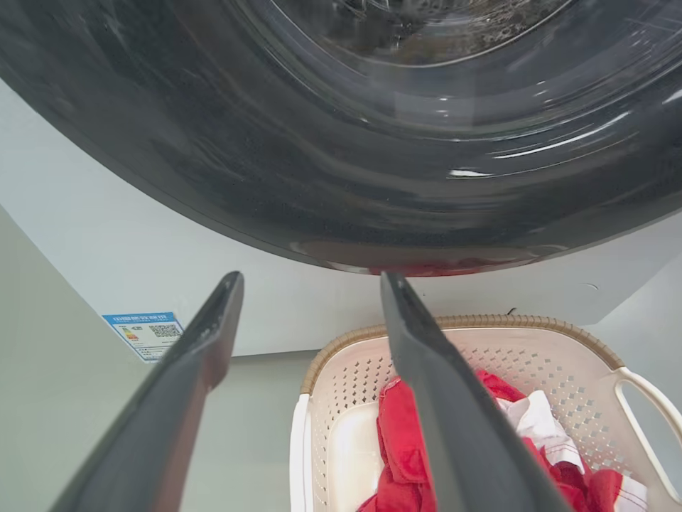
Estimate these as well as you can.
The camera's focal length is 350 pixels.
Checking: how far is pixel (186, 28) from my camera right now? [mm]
Approximately 162 mm.
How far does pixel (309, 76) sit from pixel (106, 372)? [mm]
Best guess: 438 mm.
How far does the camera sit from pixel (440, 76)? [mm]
Its depth is about 226 mm.
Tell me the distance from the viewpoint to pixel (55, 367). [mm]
Maybe 412 mm.
